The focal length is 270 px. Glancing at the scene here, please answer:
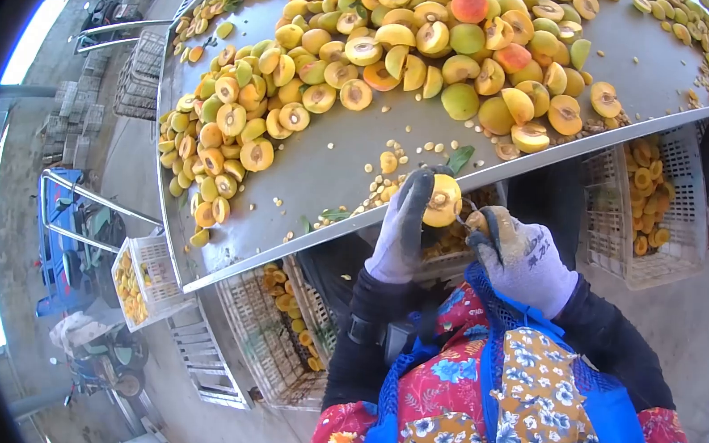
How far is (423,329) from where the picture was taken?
0.409 m

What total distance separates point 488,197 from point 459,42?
0.461m

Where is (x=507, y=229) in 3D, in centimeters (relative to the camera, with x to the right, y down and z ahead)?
(15.2, 0.6, 24.4)

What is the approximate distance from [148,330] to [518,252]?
2905 millimetres

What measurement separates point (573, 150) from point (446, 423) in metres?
0.395

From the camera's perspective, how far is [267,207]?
56.5cm

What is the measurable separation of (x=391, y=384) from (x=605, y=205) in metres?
0.710

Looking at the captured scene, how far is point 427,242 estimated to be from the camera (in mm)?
848

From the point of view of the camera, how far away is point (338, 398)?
0.304m

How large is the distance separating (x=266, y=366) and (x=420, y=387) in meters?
0.827

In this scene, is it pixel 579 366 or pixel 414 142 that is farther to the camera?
pixel 414 142

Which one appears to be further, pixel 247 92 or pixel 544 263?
pixel 247 92

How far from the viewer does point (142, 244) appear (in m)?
0.911

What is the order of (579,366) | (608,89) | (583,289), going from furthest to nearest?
(608,89)
(583,289)
(579,366)

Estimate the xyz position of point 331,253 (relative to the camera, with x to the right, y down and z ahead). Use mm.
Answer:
(-47, 62, 540)

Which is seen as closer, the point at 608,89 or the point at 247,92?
the point at 608,89

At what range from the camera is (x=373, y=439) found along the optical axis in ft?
0.692

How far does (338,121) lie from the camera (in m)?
0.498

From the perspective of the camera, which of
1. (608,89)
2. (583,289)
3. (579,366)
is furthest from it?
(608,89)

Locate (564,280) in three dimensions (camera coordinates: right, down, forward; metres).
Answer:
(0.232, 0.064, 0.233)

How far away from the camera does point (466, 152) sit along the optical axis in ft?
1.317

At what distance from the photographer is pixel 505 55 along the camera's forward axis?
0.322 meters

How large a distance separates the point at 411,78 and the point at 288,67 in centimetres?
22.7
